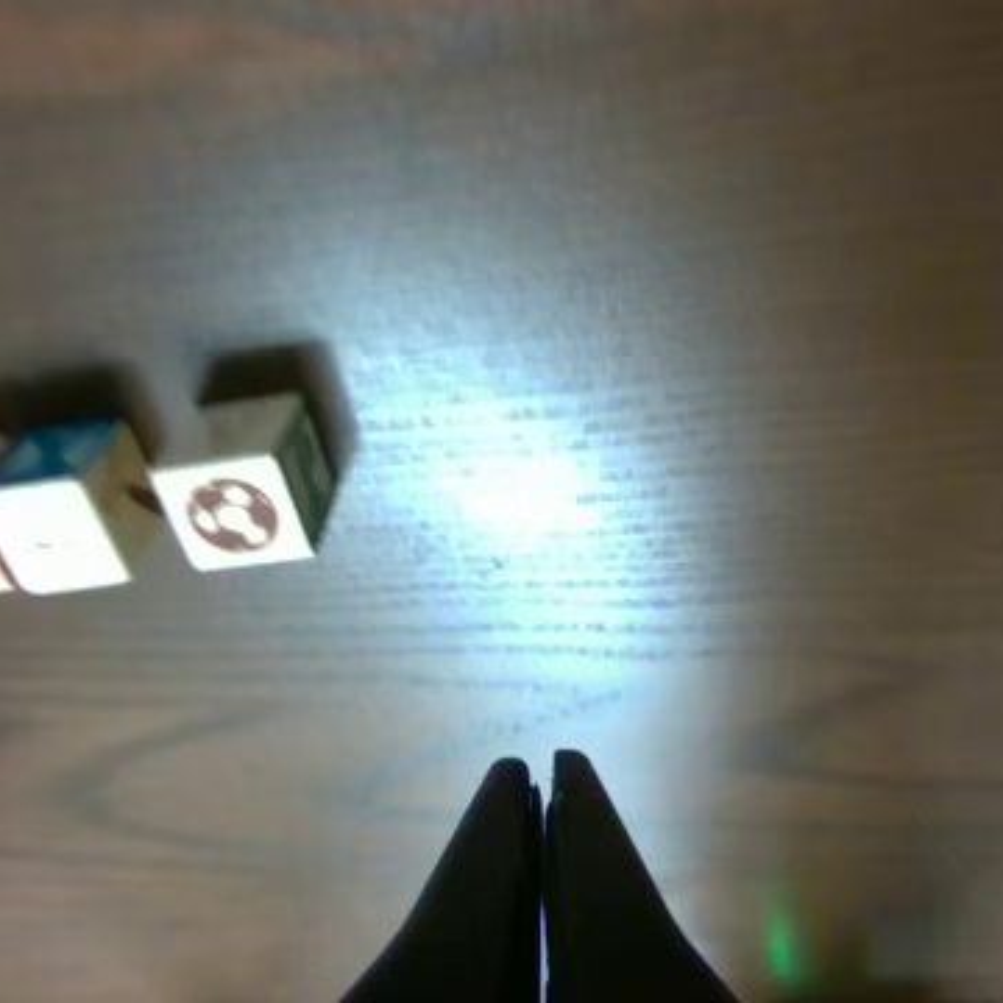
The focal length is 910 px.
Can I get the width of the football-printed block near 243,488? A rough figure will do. About 4 centimeters, judging by the image.
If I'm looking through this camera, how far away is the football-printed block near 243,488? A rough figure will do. I'd say 20 centimeters.
